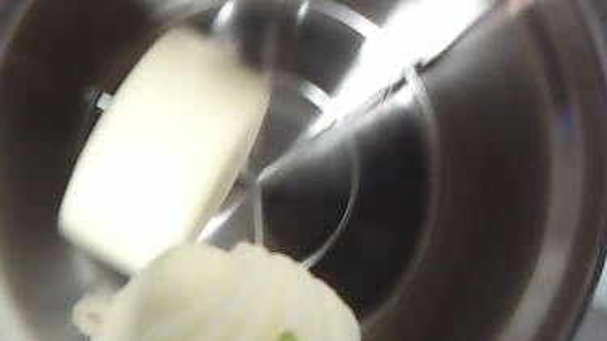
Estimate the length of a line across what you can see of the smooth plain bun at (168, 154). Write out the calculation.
True size ~ 3.7 cm
Edges: (101, 116), (231, 189)
Apparent size = sqrt((231 - 101)**2 + (189 - 116)**2) = 149 px
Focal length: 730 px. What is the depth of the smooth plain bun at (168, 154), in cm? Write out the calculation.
Distance = focal length * true size / apparent size = 730 * 3.7 / 149 = 18.1 cm
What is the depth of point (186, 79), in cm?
17.8
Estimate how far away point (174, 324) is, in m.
0.106
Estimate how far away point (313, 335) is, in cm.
10.8
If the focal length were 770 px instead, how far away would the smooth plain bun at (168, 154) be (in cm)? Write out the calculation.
Distance = focal length * true size / apparent size = 770 * 3.7 / 149 = 19.1 cm
